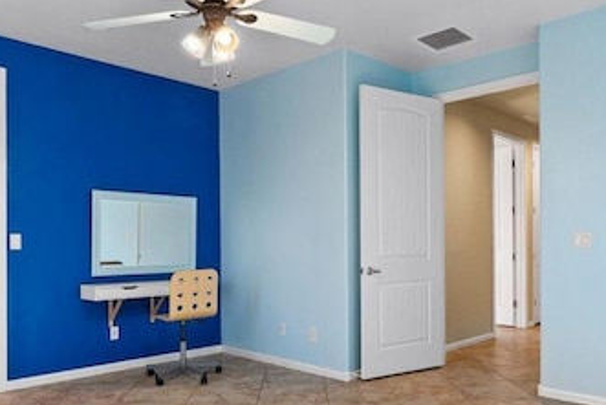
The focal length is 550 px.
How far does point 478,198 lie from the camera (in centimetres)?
621

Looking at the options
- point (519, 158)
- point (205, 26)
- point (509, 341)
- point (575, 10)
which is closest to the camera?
point (205, 26)

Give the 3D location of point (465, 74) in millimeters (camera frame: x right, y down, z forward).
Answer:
(1404, -1081, 4867)

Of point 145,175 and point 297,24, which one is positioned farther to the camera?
point 145,175

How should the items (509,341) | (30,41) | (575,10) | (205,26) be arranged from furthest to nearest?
(509,341) → (30,41) → (575,10) → (205,26)

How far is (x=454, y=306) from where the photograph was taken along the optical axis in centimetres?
575

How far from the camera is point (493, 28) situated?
415 centimetres

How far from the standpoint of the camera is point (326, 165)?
4.73 meters

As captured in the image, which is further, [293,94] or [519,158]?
[519,158]

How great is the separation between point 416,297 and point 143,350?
2.54m

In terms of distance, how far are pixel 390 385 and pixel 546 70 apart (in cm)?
258

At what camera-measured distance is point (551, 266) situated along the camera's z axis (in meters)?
3.85

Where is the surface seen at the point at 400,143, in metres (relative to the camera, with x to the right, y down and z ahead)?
(0.82, -0.48, 4.72)

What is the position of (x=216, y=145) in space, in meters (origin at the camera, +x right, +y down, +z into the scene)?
(-0.88, -0.56, 5.82)

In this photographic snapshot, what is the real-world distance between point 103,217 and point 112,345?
1135mm

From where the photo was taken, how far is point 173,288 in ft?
14.1

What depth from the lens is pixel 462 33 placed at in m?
4.28

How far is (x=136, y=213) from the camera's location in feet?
16.7

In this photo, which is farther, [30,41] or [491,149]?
[491,149]

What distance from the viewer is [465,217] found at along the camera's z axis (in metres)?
5.99

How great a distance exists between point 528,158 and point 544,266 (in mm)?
3984

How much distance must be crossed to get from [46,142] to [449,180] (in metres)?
3.80

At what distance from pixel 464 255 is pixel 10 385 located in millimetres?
4442
